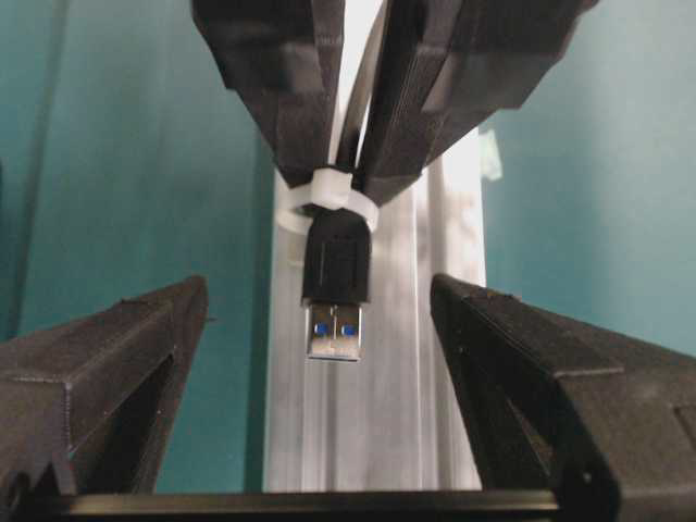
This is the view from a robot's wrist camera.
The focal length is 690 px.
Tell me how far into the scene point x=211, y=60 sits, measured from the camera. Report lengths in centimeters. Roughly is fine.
24cm.
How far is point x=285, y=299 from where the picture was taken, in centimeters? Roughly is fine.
20cm.
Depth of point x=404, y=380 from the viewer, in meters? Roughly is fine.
0.19m.
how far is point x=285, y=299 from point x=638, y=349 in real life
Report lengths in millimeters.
120mm.
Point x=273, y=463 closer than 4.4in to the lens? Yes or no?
No.
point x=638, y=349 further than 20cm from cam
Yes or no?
No.
